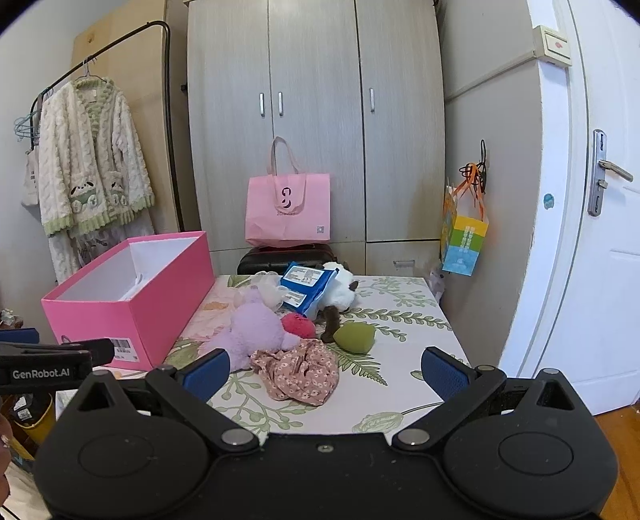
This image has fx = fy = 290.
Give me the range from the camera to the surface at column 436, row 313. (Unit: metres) approximately 0.465 metres
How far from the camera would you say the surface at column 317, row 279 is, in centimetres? approximately 42.9 centimetres
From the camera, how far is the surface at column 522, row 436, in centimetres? approximately 4.7 centimetres
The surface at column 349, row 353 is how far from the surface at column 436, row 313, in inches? approximately 7.0 inches
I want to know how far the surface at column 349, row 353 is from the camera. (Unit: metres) approximately 0.382 metres
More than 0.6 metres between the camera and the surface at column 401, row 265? yes
